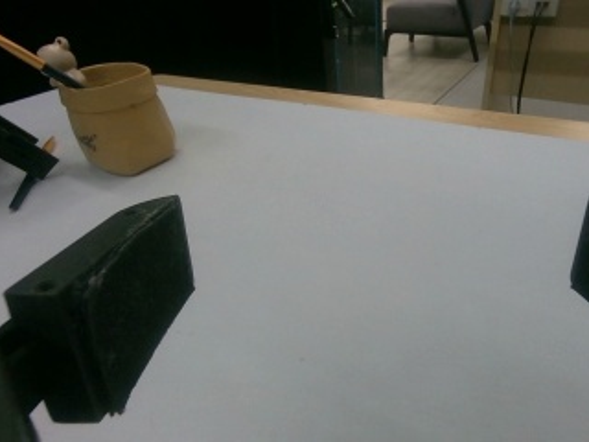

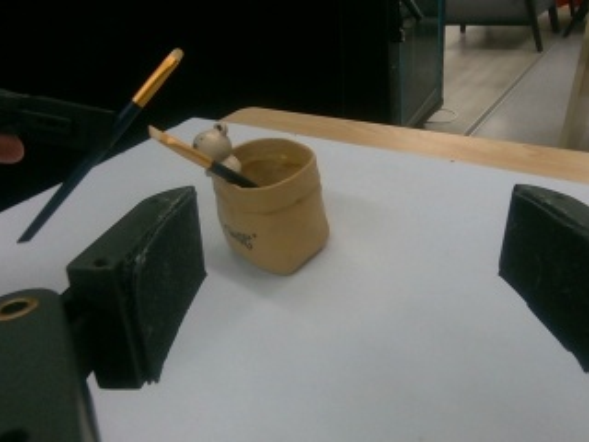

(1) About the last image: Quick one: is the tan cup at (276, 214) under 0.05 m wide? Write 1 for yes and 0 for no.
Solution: 0
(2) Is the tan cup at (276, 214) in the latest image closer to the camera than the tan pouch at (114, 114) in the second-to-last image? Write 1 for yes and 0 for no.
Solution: 1
